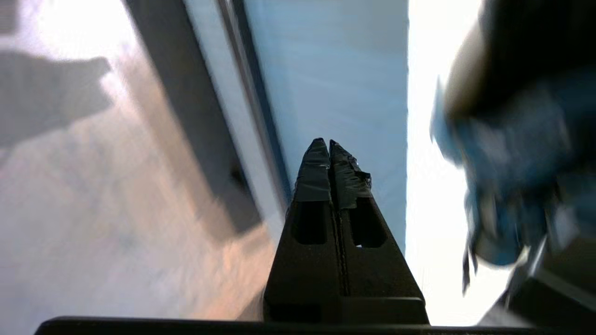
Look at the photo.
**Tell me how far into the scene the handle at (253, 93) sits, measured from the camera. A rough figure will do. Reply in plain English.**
I'd say 11 inches.

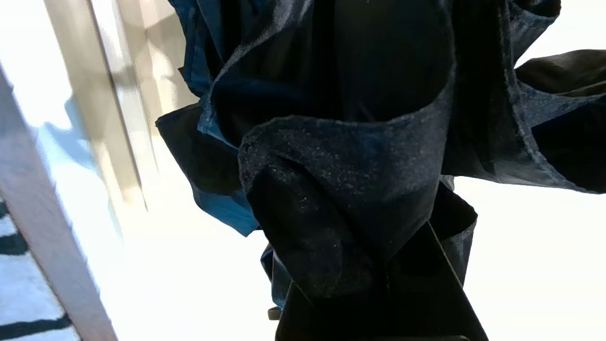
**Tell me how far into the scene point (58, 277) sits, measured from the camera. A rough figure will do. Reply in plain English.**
I'd say 26 inches.

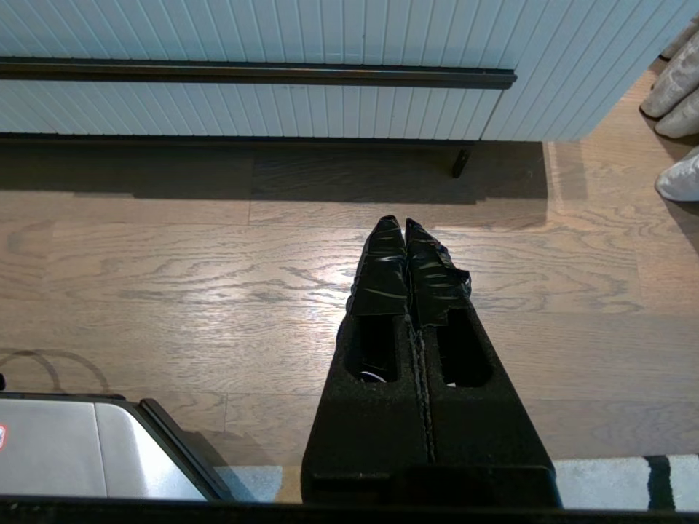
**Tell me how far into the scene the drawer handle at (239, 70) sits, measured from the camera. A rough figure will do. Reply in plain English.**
I'd say 20 inches.

